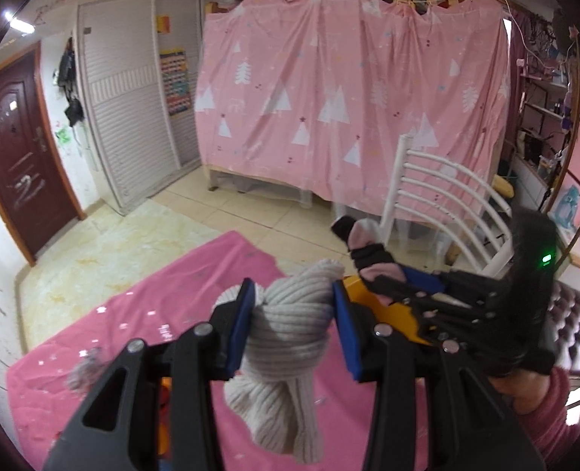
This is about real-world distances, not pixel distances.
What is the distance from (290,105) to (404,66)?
711mm

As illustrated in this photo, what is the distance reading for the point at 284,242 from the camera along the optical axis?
144.6 centimetres

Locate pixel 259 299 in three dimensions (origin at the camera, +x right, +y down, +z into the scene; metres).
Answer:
(-0.015, 0.032, 0.111)

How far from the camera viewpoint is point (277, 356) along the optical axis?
0.090 metres

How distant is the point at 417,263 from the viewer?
1258 millimetres

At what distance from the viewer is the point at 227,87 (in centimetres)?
132.6

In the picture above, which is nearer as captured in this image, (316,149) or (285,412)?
(285,412)

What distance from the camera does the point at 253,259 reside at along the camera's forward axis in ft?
1.041

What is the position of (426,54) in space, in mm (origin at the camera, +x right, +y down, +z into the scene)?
(700, -925, 759)

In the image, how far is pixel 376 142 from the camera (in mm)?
1134

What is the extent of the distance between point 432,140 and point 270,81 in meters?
1.013

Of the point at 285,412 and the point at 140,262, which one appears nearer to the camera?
the point at 285,412

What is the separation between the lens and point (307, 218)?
1.606 m

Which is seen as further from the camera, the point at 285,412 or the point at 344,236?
the point at 344,236

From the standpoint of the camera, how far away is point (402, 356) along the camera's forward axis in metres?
0.061

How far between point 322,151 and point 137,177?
1.659 m

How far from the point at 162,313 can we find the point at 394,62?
1.384m
